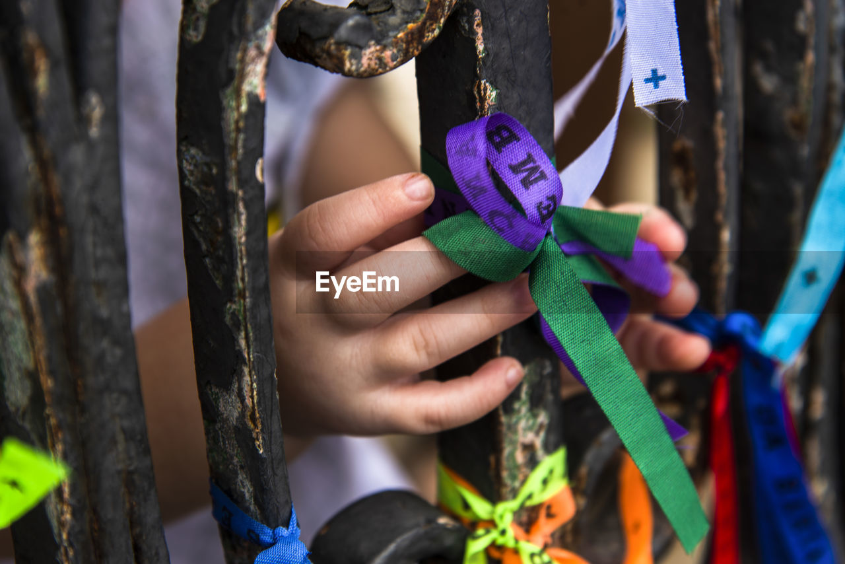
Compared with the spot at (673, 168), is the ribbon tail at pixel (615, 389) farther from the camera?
No.

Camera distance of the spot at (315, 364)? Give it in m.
0.322m.

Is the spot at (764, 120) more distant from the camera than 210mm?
Yes.

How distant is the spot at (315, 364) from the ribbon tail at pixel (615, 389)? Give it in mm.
88mm.

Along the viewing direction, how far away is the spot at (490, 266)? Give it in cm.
28.8cm.

